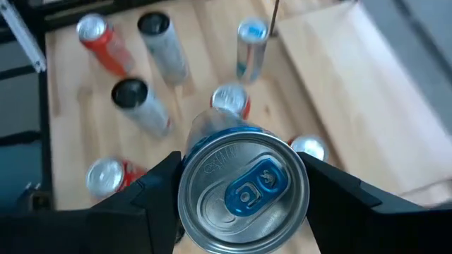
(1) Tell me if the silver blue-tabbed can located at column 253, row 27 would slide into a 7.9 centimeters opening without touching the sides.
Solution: yes
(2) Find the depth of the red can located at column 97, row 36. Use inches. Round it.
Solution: 16 inches
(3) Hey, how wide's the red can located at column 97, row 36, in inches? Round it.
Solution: 2 inches
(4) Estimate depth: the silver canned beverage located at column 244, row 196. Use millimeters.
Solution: 90 millimeters
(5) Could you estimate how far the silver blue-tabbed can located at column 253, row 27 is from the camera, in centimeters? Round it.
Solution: 38 centimeters
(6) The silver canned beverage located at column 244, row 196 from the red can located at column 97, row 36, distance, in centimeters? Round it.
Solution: 43 centimeters
